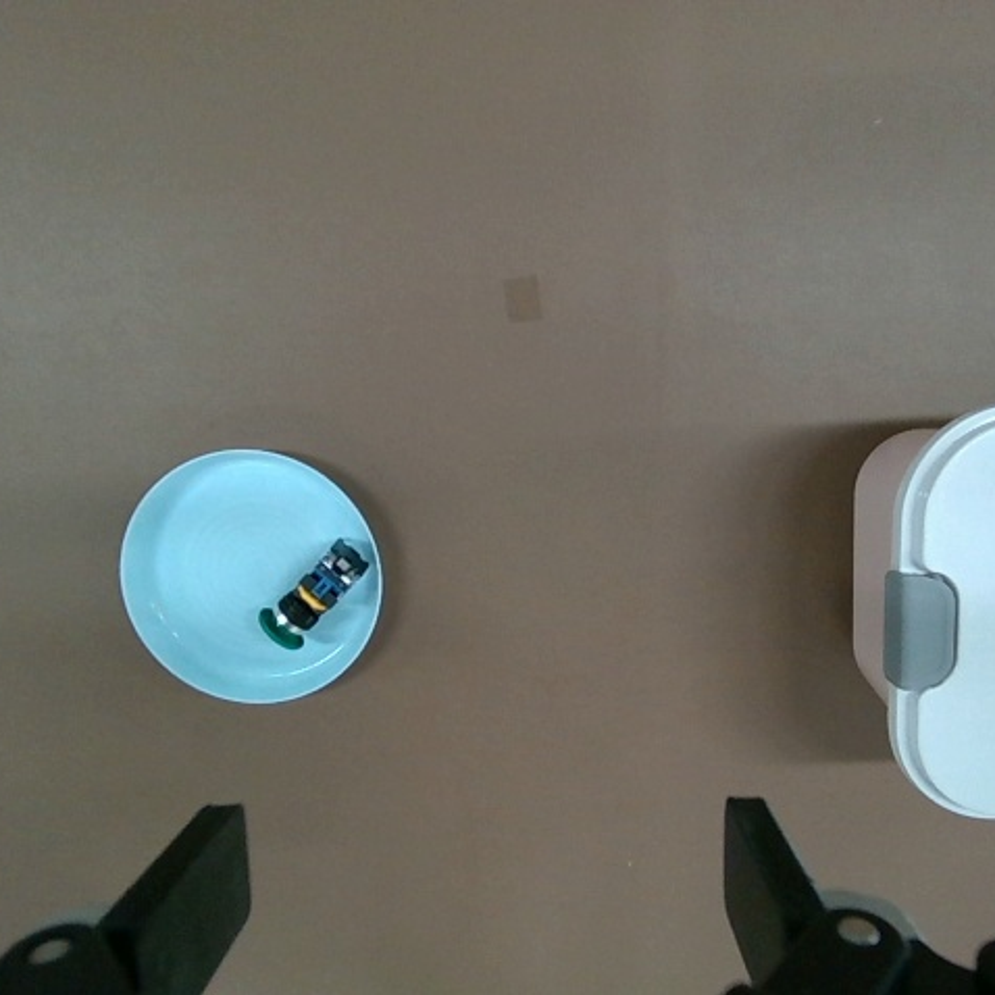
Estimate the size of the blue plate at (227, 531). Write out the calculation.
Real span: about 18.6 cm
Opposite edges: (121, 576), (381, 576)
Span in the image = 381 - 121 = 260 px
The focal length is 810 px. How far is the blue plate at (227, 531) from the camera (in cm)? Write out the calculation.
Distance from the camera = focal length * real span / span in the image = 810 * 18.6 / 260 = 57.9 cm
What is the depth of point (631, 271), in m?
0.555
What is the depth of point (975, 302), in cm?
56.0
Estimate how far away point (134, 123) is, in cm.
53.7
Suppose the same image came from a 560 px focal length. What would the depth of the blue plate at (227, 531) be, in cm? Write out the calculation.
Distance from the camera = focal length * real span / span in the image = 560 * 18.6 / 260 = 40.1 cm
